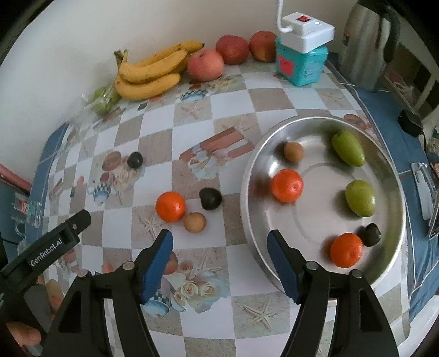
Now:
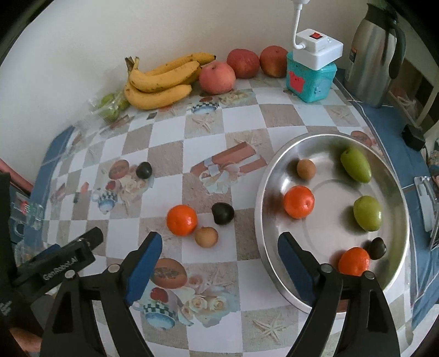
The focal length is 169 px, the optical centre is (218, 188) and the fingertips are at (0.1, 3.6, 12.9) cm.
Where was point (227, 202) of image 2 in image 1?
[215, 187]
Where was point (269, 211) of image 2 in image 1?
[256, 195]
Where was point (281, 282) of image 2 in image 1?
[269, 269]
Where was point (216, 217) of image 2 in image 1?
[204, 202]
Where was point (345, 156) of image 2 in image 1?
[337, 139]
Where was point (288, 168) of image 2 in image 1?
[275, 151]
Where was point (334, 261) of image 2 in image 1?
[326, 246]
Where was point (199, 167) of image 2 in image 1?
[188, 154]
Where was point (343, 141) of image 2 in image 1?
[334, 124]
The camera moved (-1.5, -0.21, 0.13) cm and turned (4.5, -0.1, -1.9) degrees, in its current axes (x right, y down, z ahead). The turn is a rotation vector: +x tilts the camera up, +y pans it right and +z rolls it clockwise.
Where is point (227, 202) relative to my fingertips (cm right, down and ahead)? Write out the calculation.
In image 1: (215, 187)
Lens distortion: small
Without the rotation = (215, 187) rotated by (-4.5, 0.1, 1.9) degrees = (215, 200)
Disparity in x = 215 - 227 = -12 px
Pixels from centre = 215 - 218 = -3 px
Depth = (focal length * move right - pixels from centre * move ahead) / disparity = (169 * (-1.5) - (-3) * 0.13) / (-12) = (-253.5 - (-0.39)) / (-12) = -253.11 / (-12) = 21.1 cm
Right of the camera = (x - centre x) * depth / focal length = (227 - 218) * 21.1 / 169 = 1.1 cm
Down from the camera = (y - centre y) * depth / focal length = (202 - 188) * 21.1 / 169 = 1.7 cm
Offset = (right, down, depth) - fingertips = (1.1, 1.7, 21.1) - (0.1, 3.6, 12.9) = (1.0, -1.9, 8.2) cm
Between the fingers? no
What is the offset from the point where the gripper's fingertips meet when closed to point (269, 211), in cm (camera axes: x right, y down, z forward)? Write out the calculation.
In image 1: (256, 195)
Lens distortion: too large to triangulate
Depth by eye ≈ 17.9 cm
Right of the camera ≈ 5.6 cm
Down from the camera ≈ 2.5 cm
Offset = (right, down, depth) - fingertips = (5.6, 2.5, 17.9) - (0.1, 3.6, 12.9) = (5.5, -1.1, 5.0) cm
Between the fingers? no
